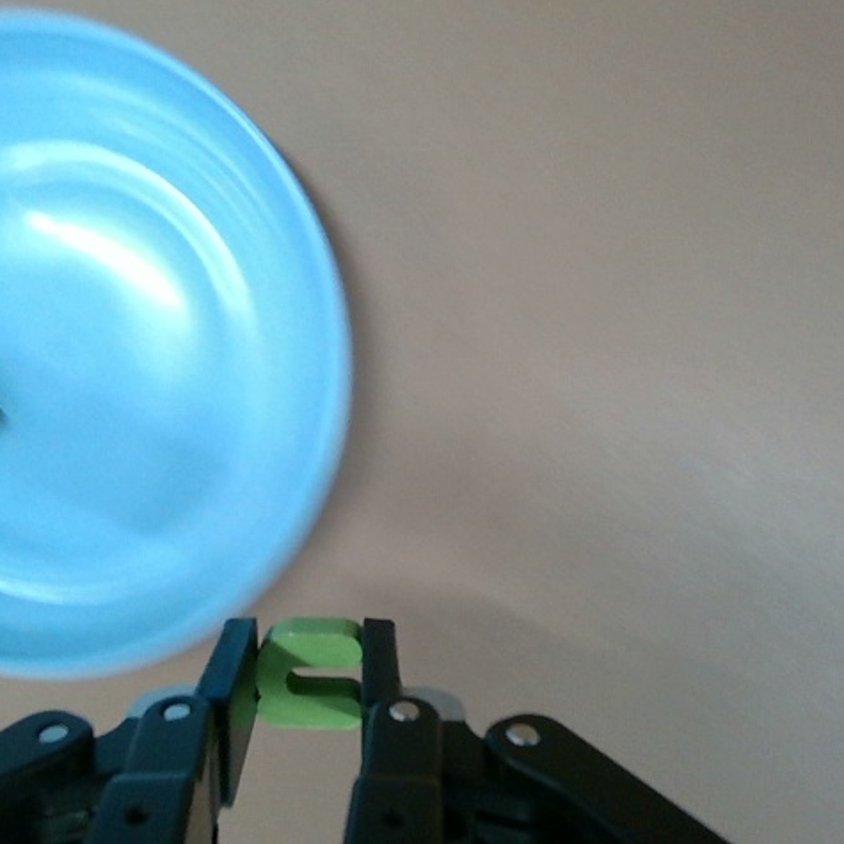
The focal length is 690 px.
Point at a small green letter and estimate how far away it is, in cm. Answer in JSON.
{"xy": [295, 700], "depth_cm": 14.7}
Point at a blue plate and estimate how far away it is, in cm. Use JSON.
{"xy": [27, 205], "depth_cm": 22.3}
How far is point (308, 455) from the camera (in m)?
0.212
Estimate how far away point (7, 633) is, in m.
0.224
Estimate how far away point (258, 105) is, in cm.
22.0
